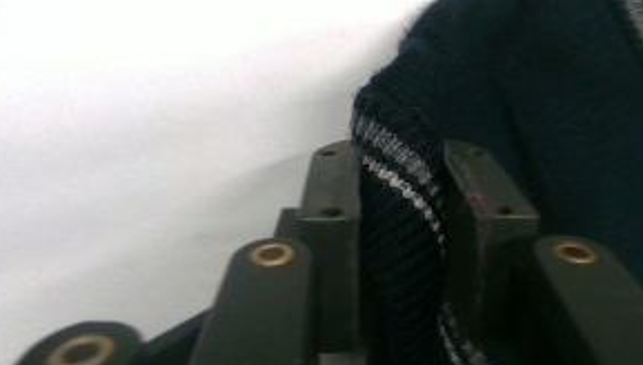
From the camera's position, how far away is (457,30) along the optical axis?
0.143 metres

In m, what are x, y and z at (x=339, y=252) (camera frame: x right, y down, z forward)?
(0.003, 0.012, 0.085)

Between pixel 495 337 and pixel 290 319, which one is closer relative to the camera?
pixel 290 319

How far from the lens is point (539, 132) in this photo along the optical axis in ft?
0.465

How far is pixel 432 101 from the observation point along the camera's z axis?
0.391 ft

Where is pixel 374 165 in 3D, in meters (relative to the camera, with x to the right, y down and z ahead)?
(0.012, -0.004, 0.107)

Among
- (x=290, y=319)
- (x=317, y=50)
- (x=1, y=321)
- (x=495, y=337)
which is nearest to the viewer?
(x=290, y=319)

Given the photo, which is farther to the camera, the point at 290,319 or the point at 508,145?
the point at 508,145

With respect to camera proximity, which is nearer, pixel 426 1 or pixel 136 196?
pixel 136 196

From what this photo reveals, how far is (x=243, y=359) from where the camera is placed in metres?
0.058

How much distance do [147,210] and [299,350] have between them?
0.080 m

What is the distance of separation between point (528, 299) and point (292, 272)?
0.038 meters

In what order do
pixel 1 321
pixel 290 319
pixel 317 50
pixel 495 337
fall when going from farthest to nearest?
pixel 317 50, pixel 1 321, pixel 495 337, pixel 290 319

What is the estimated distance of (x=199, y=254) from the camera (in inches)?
4.91

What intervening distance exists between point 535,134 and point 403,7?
58mm

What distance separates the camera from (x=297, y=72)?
0.474 ft

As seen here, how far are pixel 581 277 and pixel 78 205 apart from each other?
4.46 inches

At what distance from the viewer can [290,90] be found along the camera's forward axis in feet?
0.467

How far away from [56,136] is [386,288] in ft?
0.300

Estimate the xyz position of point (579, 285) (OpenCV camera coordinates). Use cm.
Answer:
(3.7, 1.5, 6.6)

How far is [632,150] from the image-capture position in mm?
139

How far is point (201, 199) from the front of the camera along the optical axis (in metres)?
0.129

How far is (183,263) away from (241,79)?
0.176ft
